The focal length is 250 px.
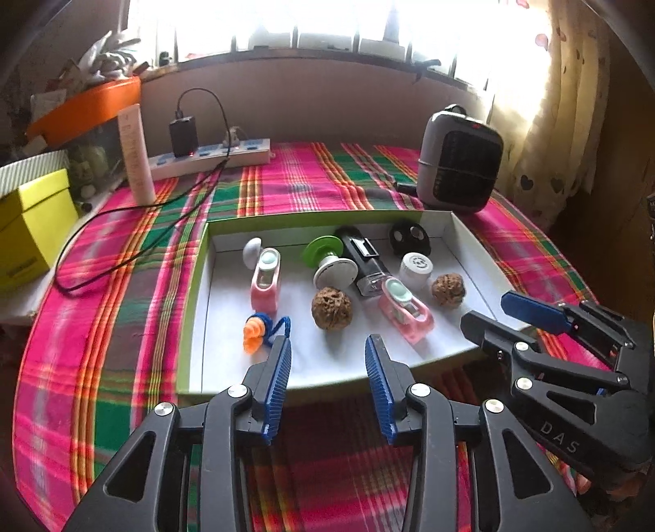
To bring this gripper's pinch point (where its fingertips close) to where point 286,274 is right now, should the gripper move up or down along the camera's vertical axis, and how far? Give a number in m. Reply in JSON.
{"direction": "up", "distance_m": 0.037}

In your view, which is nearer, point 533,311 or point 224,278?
point 533,311

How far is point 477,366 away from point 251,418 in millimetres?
165

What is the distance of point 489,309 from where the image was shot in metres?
0.194

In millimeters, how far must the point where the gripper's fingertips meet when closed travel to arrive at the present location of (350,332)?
46

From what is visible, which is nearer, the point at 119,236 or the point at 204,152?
the point at 119,236

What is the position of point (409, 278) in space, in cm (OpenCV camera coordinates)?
(6.8, 0.1, 20.1)

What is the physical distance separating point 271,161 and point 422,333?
0.361 m

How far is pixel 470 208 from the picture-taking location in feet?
0.996

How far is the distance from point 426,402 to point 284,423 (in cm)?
9.2

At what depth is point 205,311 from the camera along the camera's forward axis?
0.559ft

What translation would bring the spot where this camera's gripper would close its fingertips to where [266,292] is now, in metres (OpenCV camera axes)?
(-0.041, -0.025, 0.036)

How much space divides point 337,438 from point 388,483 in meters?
0.042

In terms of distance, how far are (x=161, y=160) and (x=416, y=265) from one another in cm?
44.2

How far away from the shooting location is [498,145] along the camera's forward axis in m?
0.238

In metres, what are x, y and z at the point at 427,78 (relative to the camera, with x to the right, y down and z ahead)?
(0.254, -0.507, 0.452)

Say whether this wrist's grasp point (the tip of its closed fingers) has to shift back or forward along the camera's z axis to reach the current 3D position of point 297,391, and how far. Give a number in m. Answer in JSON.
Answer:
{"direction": "back", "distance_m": 0.018}

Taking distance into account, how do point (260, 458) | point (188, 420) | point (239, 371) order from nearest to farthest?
point (188, 420)
point (260, 458)
point (239, 371)

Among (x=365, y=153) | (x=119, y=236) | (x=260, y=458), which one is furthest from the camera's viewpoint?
(x=365, y=153)

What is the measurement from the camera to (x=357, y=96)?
0.474 m

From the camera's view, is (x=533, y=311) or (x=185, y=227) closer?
(x=533, y=311)

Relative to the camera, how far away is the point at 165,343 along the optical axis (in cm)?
15.2

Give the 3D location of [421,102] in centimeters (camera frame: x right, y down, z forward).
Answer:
(24.0, -44.8, 49.6)

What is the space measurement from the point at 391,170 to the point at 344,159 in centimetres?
8.7

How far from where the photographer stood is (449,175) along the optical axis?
271 mm

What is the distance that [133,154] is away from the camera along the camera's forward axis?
223mm

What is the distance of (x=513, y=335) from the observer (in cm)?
10.4
